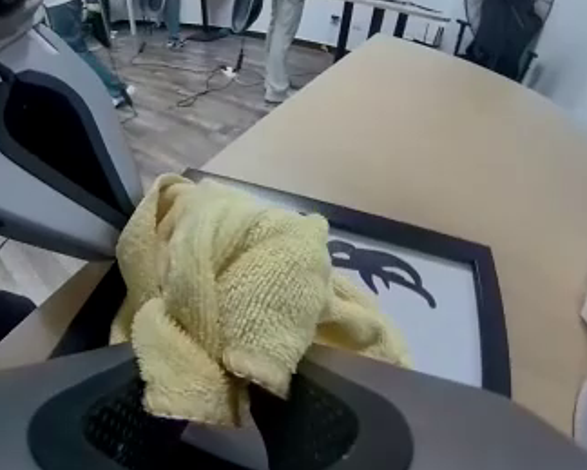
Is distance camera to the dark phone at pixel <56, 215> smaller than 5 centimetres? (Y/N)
I can't answer that: there isn't a dark phone in the photo.

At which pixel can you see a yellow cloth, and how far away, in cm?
<221, 293>, 7 centimetres

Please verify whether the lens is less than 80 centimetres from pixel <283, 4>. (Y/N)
N

